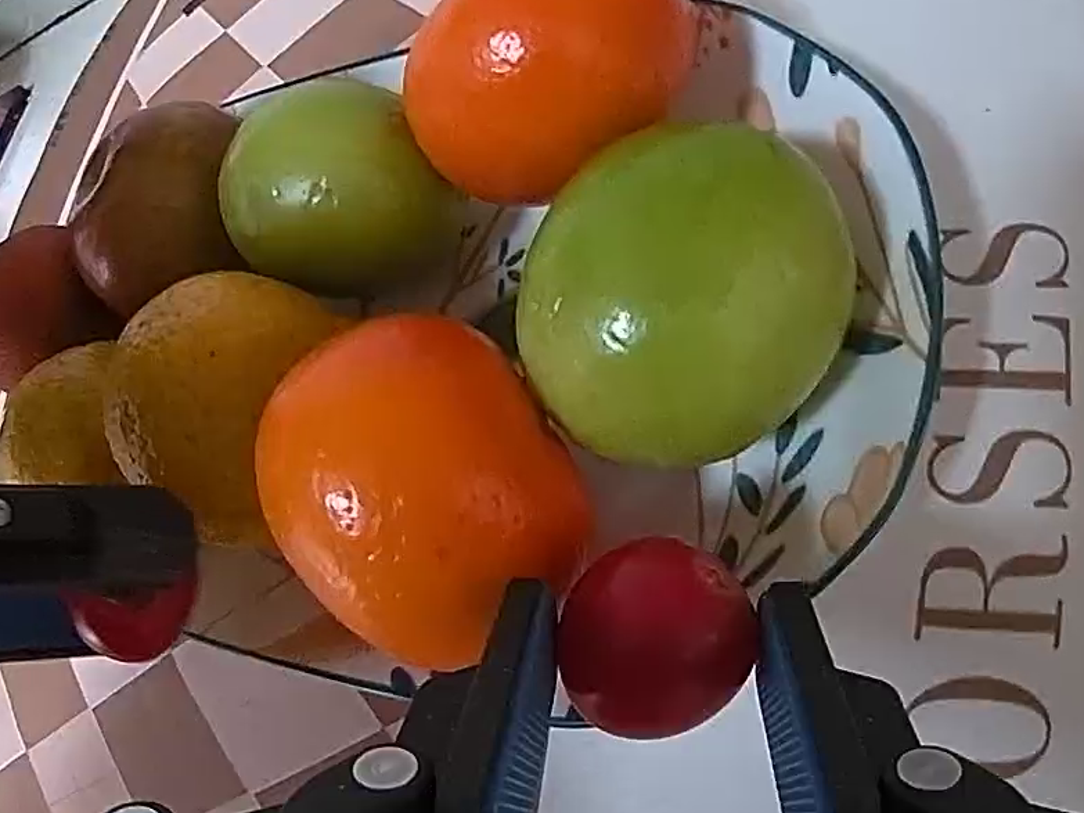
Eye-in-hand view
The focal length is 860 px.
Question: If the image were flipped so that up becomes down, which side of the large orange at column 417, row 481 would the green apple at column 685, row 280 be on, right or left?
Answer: right

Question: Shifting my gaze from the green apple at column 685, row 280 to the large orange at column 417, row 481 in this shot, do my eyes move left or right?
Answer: left

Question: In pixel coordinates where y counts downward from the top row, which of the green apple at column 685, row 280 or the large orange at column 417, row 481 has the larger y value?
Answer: the large orange

